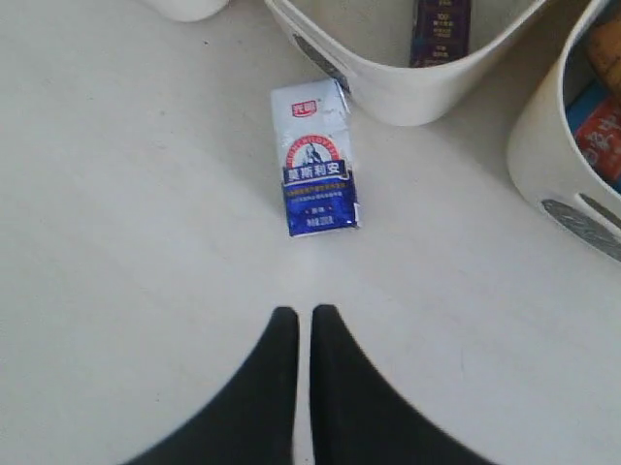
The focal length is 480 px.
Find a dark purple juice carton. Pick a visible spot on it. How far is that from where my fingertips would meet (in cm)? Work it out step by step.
Where the fingertips would meet: pixel (307, 338), depth ≈ 12.0 cm
Dark purple juice carton: pixel (441, 28), depth ≈ 31.9 cm
Forward = object depth - fingertip depth = 31.9 - 12.0 = 19.9 cm
Right of the fingertips ≈ 8.9 cm
Down from the fingertips ≈ -15.4 cm
Distance = √(forward² + right² + down²) = √(19.9² + 8.9² + (-15.4)²) = 26.7 cm
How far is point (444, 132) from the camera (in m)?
0.348
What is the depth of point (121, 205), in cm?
39.2
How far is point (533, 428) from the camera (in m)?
0.319
